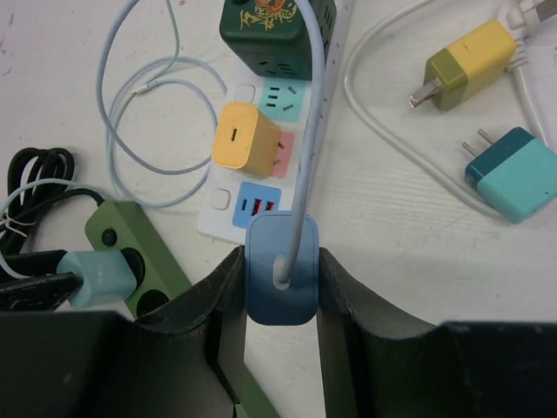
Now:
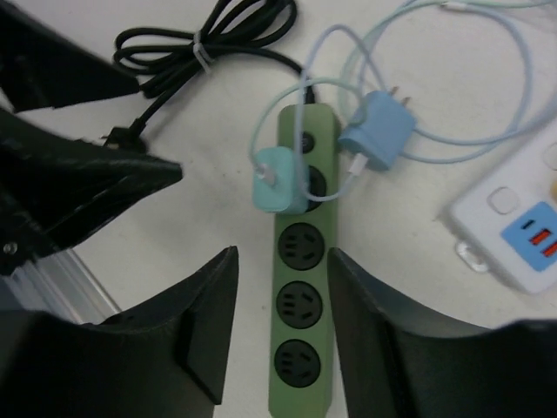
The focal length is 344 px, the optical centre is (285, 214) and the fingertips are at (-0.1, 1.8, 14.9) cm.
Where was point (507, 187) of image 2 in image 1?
[216, 188]
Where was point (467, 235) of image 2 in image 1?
[214, 237]
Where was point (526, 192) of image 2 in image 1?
[228, 183]
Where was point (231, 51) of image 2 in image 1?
[46, 206]
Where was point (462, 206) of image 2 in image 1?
[200, 221]
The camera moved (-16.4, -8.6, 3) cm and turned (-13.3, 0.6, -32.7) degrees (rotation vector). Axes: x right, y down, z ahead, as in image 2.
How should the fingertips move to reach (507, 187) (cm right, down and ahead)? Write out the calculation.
Match in image 1: (216, 188)
Lens distortion: small
Without the rotation = (216, 188) rotated by (13.3, -0.6, 32.7) degrees = (258, 72)
Shift in x = 258 − 507 = -249 px
Pixels from centre = 258 − 285 = -27 px
Depth = (focal length × move right − pixels from centre × move ahead) ÷ shift = (344 × (-16.4) − (-27) × 3) ÷ (-249) = (-5641.6 − (-81)) ÷ (-249) = -5560.6 ÷ (-249) = 22.3 cm
Right of the camera ≈ 14.6 cm
Down from the camera ≈ -1.8 cm
Offset = (right, down, depth) − fingertips = (14.6, -1.8, 22.3) − (-0.1, 1.8, 14.9) = (14.7, -3.6, 7.4) cm
Between the fingers? no
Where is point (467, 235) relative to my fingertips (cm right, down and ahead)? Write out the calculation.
Match in image 1: (214, 237)
Lens distortion: small
Without the rotation = (214, 237) rotated by (13.3, -0.6, 32.7) degrees = (230, 116)
Shift in x = 230 − 467 = -237 px
Pixels from centre = 230 − 285 = -55 px
Depth = (focal length × move right − pixels from centre × move ahead) ÷ shift = (344 × (-16.4) − (-55) × 3) ÷ (-237) = (-5641.6 − (-165)) ÷ (-237) = -5476.6 ÷ (-237) = 23.1 cm
Right of the camera ≈ 12.4 cm
Down from the camera ≈ 1.4 cm
Offset = (right, down, depth) − fingertips = (12.4, 1.4, 23.1) − (-0.1, 1.8, 14.9) = (12.5, -0.4, 8.2) cm
Between the fingers? no
